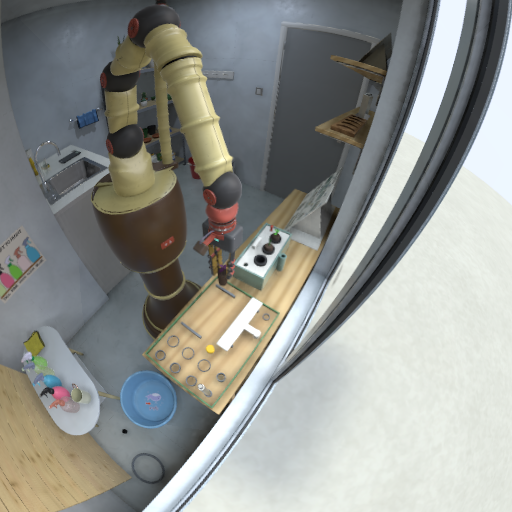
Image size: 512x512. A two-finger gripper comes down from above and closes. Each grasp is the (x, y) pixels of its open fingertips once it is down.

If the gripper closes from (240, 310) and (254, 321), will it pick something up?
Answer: Yes

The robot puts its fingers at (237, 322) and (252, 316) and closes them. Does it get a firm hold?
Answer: No

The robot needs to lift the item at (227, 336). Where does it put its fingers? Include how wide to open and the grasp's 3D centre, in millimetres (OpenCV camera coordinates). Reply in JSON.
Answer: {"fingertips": [[233, 313], [256, 323]], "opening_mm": 88, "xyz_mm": [-39, 222, 773]}

